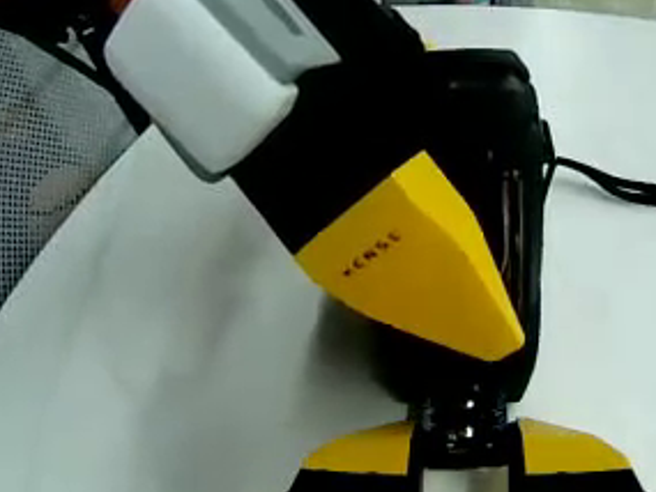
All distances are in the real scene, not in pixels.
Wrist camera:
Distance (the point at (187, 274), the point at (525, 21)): 36 cm
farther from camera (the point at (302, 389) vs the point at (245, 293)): the point at (245, 293)
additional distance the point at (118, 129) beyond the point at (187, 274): 12 cm
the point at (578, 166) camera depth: 19 cm
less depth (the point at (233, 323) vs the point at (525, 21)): the point at (233, 323)
